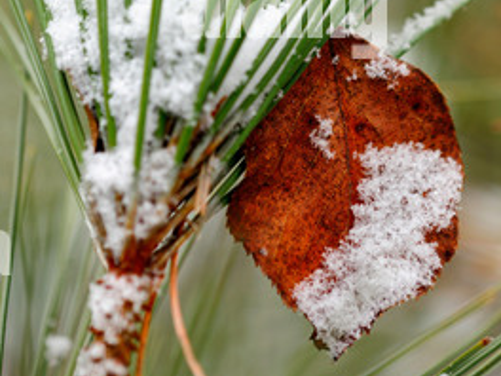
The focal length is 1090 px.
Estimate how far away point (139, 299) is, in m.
0.152
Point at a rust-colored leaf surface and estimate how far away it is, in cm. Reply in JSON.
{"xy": [350, 188], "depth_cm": 16.7}
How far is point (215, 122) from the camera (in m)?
0.156
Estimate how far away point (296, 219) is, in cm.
16.5
